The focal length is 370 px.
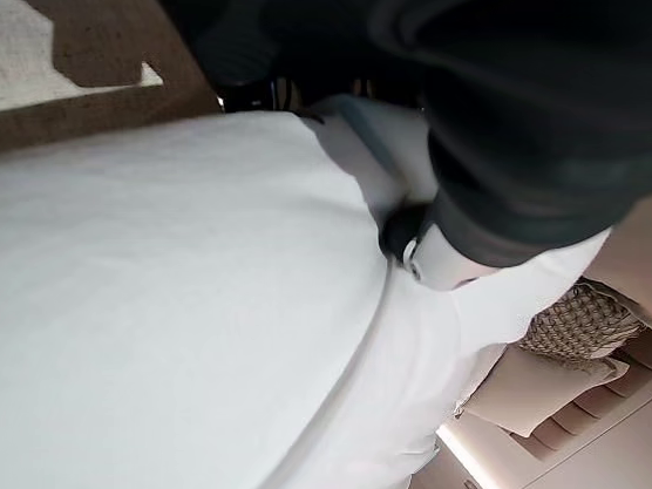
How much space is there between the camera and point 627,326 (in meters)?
1.010

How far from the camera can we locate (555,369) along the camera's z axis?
121.2cm

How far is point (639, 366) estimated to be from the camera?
1.057 metres

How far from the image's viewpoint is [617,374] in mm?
1072
